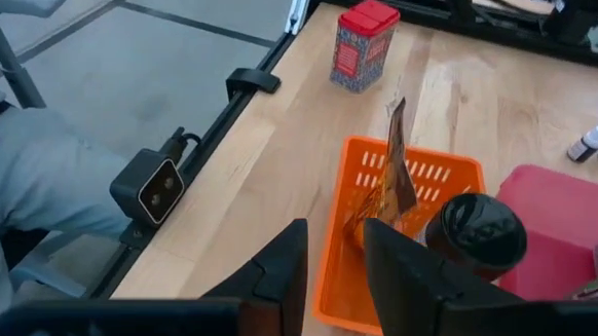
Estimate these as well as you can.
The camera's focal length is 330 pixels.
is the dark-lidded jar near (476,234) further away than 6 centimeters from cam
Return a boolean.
true
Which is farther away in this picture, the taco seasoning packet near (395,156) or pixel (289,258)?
the taco seasoning packet near (395,156)
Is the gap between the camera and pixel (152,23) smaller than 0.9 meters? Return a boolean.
false
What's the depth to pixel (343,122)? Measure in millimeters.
370 millimeters
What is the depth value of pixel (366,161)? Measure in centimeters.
28.3 centimeters
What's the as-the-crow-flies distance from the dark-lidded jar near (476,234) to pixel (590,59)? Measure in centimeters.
47.9 centimeters
